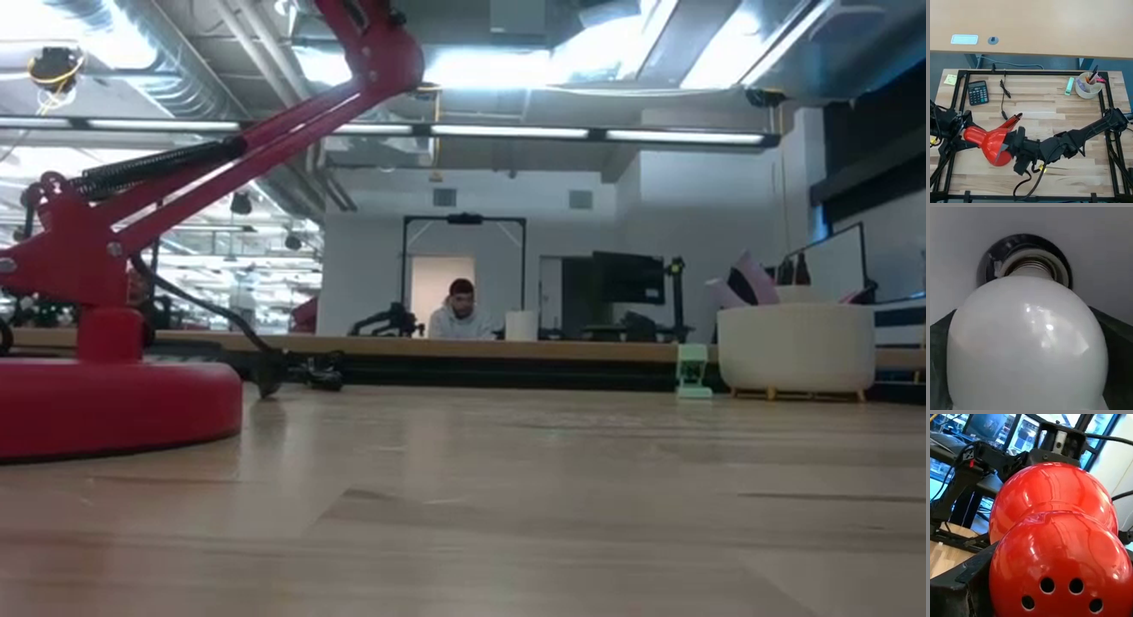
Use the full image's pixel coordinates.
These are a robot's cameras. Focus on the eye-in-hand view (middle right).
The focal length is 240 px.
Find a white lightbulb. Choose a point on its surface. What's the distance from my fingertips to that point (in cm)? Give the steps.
Where the fingertips would meet: pixel (1021, 321), depth ≈ 10.9 cm
White lightbulb: pixel (1029, 346), depth ≈ 7.2 cm
Ahead = object depth - fingertip depth = 7.2 - 10.9 = -3.7 cm
Right of the fingertips ≈ -0.1 cm
Down from the fingertips ≈ 0.1 cm
Distance = sqrt(ahead^2 + right^2 + down^2) = sqrt((-3.7)^2 + (-0.1)^2 + 0.1^2) = 3.7 cm
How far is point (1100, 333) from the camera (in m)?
0.083
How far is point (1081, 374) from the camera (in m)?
0.072
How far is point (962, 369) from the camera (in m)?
0.074
